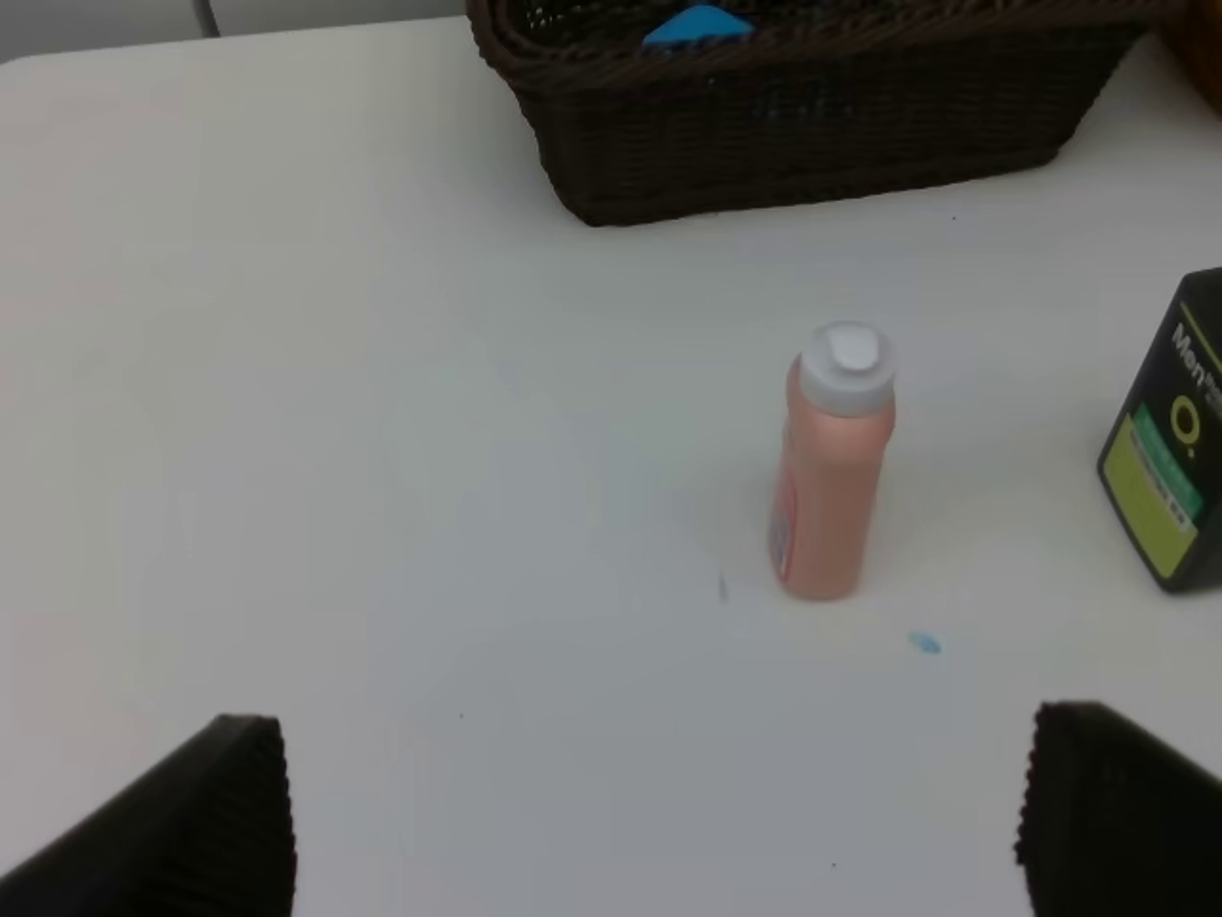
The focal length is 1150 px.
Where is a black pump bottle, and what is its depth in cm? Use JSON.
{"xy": [1177, 461], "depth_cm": 38.7}
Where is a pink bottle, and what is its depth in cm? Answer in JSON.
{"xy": [837, 488], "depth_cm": 36.5}
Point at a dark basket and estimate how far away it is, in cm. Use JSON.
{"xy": [820, 136], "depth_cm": 53.2}
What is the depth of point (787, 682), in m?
0.401
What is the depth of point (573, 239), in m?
0.560
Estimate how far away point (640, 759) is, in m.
0.384
